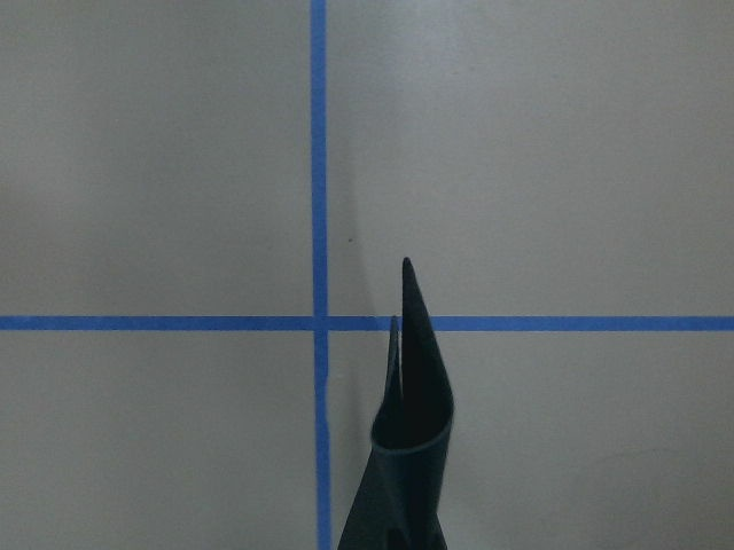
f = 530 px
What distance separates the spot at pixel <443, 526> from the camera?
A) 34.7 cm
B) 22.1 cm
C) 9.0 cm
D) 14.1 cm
A) 34.7 cm
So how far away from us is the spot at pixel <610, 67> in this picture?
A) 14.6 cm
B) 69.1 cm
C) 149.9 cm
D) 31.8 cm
D) 31.8 cm
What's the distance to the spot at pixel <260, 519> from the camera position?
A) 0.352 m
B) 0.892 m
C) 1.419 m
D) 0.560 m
A) 0.352 m
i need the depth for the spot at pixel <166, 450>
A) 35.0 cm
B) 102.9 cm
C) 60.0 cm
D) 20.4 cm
A) 35.0 cm
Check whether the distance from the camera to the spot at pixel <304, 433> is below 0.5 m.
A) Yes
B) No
A) Yes
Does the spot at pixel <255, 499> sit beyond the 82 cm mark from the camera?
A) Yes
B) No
B) No
